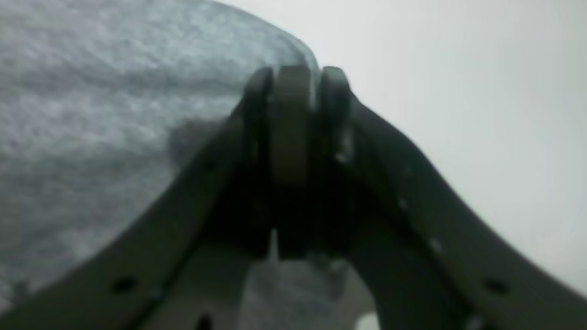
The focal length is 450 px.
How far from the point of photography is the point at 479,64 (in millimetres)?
180

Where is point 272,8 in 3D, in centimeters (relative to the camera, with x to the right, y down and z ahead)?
(-0.8, -6.2, 17.5)

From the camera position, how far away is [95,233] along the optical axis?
15.8 cm

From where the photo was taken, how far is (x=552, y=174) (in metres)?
0.187

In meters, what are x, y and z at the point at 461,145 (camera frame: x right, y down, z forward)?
(0.071, -0.008, 0.185)

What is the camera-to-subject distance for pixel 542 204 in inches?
7.44

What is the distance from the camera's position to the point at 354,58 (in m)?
0.178

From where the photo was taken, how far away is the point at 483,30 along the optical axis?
17.8cm

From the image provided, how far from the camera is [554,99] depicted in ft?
0.600

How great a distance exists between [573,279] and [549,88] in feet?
0.281

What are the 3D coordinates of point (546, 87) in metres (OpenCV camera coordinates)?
(0.109, -0.033, 0.182)

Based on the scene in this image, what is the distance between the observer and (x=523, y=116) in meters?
0.184

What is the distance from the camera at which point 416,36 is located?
0.585ft
